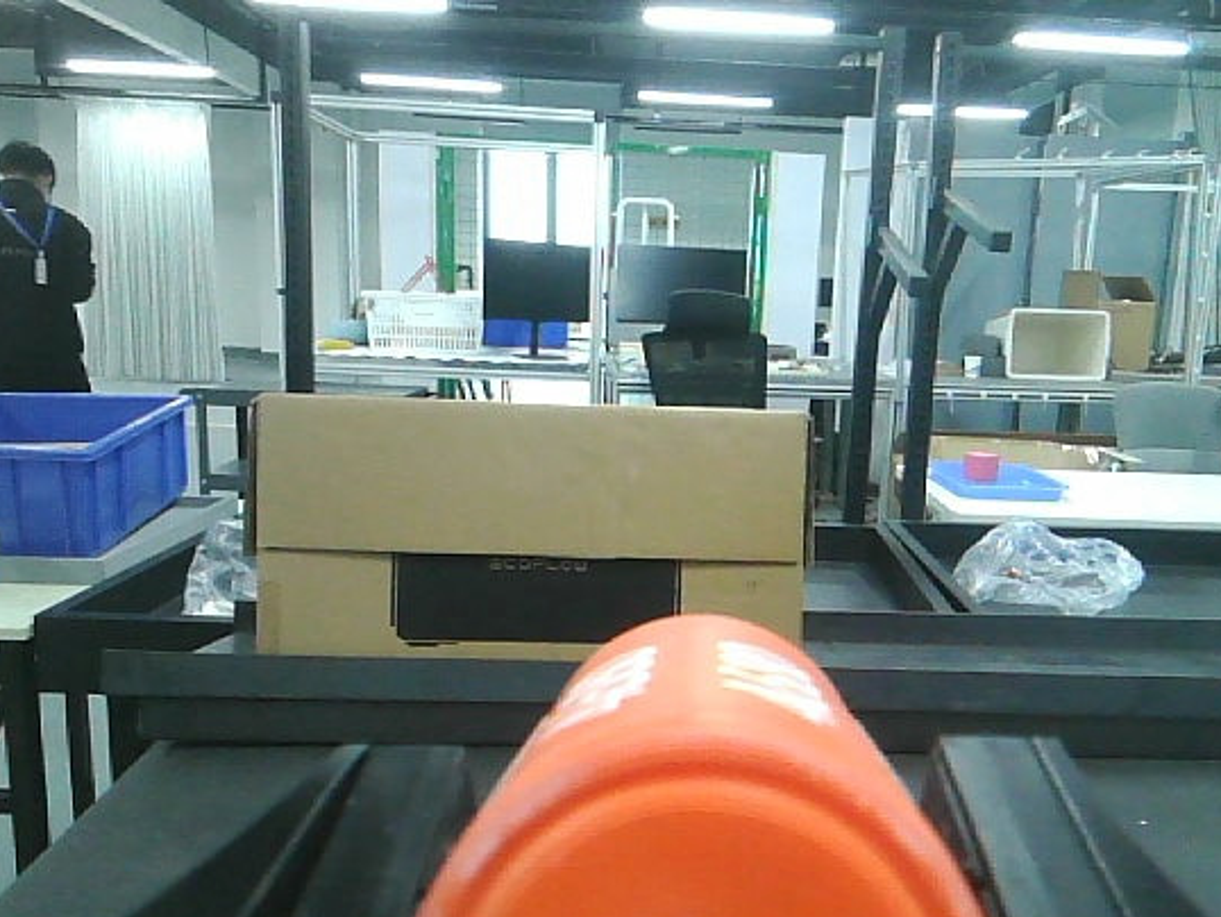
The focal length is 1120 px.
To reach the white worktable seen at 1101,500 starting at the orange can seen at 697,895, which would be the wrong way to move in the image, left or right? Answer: left
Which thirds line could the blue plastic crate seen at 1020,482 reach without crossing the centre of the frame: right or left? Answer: right
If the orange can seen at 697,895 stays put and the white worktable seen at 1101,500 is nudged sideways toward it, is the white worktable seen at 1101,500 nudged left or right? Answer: left
